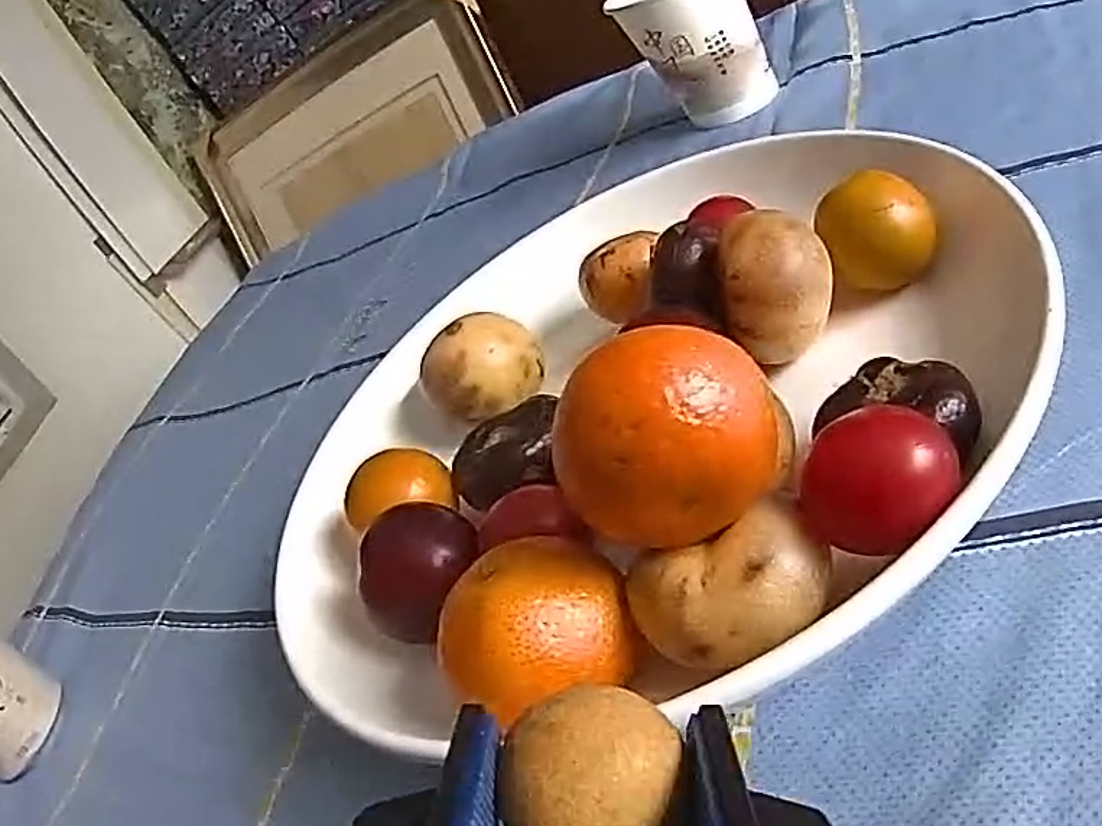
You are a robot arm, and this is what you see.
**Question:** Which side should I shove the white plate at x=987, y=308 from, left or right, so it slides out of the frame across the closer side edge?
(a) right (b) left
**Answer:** (b)

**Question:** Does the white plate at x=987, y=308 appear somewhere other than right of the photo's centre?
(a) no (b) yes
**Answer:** (a)

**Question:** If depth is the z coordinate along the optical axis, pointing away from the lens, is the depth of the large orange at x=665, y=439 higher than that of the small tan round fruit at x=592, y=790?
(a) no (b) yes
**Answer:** (b)

